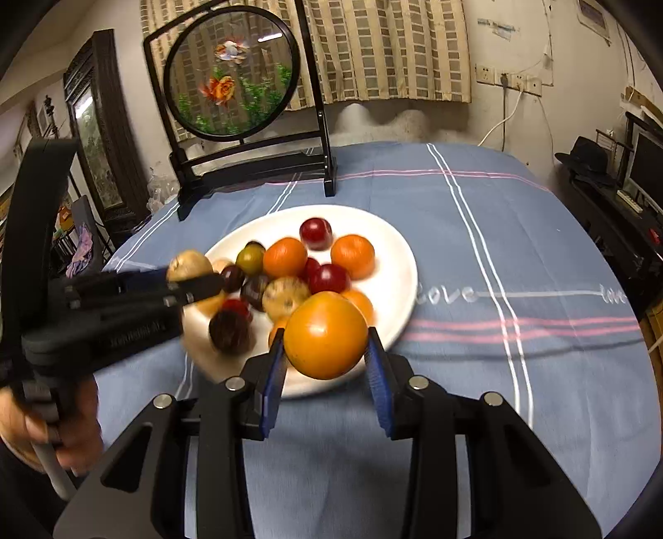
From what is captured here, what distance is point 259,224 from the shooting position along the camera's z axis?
0.342 m

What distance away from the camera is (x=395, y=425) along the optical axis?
6.2 centimetres

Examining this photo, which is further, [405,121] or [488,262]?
[405,121]

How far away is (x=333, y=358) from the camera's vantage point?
10.1 centimetres

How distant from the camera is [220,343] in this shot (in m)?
0.204

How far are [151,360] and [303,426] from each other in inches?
7.77

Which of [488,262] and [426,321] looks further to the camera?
[488,262]

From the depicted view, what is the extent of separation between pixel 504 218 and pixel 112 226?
2.134 metres

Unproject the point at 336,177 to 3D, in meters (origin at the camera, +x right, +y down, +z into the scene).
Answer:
(0.016, -0.184, 0.483)

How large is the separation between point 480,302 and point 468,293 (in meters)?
0.016

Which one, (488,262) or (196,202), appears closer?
(488,262)

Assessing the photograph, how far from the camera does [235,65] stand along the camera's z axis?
340 mm

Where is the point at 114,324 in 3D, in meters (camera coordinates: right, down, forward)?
(-0.086, 0.021, 0.073)

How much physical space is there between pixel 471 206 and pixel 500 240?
8.1 cm

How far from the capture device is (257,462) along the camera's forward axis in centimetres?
14.9

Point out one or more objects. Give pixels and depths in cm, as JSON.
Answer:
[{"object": "orange fruit", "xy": [325, 334], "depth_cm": 10.1}, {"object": "white plate", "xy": [398, 257], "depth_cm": 25.4}, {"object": "black stand", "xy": [257, 170], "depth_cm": 49.4}]

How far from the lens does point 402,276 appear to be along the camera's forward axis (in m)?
0.236

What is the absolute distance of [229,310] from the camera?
0.216m
